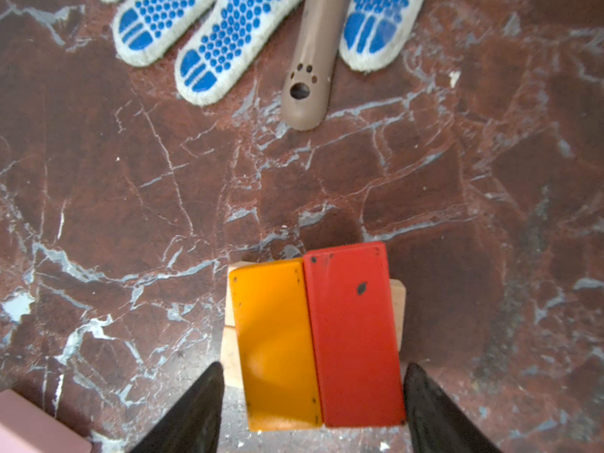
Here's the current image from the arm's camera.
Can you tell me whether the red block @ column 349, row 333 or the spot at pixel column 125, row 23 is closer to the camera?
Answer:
red block @ column 349, row 333
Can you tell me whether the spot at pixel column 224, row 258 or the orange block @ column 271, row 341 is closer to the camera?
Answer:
orange block @ column 271, row 341
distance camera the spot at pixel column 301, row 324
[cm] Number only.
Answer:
9.3
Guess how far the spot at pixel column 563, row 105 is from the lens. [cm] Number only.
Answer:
10.2
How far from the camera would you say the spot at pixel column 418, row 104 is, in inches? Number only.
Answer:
4.4
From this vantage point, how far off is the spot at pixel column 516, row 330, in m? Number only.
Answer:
0.106
